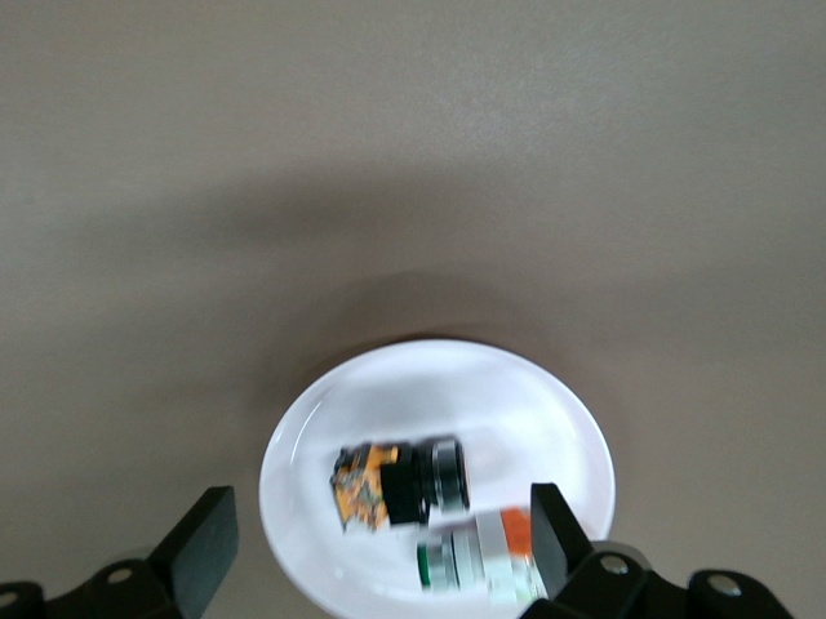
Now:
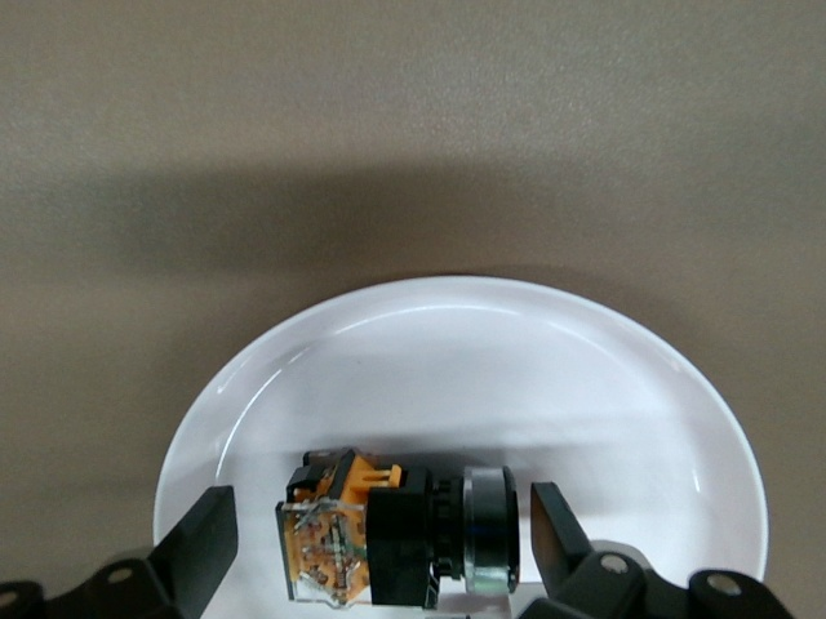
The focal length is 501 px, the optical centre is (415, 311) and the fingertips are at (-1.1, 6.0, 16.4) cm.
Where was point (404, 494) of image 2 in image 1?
[399, 463]
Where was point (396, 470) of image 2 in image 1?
[395, 450]
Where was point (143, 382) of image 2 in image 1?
[239, 422]
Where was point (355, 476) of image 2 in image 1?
[371, 458]
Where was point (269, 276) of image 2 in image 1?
[307, 349]
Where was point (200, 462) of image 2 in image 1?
[279, 462]
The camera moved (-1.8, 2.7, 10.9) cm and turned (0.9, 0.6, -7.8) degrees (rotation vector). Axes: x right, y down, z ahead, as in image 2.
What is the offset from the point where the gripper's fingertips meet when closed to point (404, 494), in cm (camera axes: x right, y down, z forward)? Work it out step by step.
Match in image 1: (399, 463)
Lens distortion: small
Corrected for the turn = (399, 463) rotated by (-0.9, -0.6, 7.8) degrees = (373, 468)
Shift in x = 373 - 404 = -31 px
Pixels from centre = 373 - 415 = -42 px
Depth = (focal length * move right - pixels from centre * move ahead) / shift = (501 * (-1.8) - (-42) * 10.9) / (-31) = (-901.8 - (-457.8)) / (-31) = -444 / (-31) = 14.3 cm
Right of the camera = (x - centre x) * depth / focal length = (404 - 415) * 14.3 / 501 = -0.3 cm
Down from the camera = (y - centre y) * depth / focal length = (494 - 311) * 14.3 / 501 = 5.2 cm
Offset = (right, down, depth) - fingertips = (-0.3, 5.2, 14.3) - (-1.1, 6.0, 16.4) = (0.8, -0.8, -2.1) cm
Between the fingers? yes
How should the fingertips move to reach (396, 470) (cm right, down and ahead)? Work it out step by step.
Match in image 1: (395, 450)
Lens distortion: small
Corrected for the turn = (395, 450) rotated by (-0.9, -0.6, 7.8) degrees = (370, 454)
Shift in x = 370 - 396 = -26 px
Pixels from centre = 370 - 415 = -45 px
Depth = (focal length * move right - pixels from centre * move ahead) / shift = (501 * (-1.8) - (-45) * 10.9) / (-26) = (-901.8 - (-490.5)) / (-26) = -411.3 / (-26) = 15.8 cm
Right of the camera = (x - centre x) * depth / focal length = (396 - 415) * 15.8 / 501 = -0.6 cm
Down from the camera = (y - centre y) * depth / focal length = (470 - 311) * 15.8 / 501 = 5.0 cm
Offset = (right, down, depth) - fingertips = (-0.6, 5.0, 15.8) - (-1.1, 6.0, 16.4) = (0.5, -1.0, -0.6) cm
Between the fingers? maybe
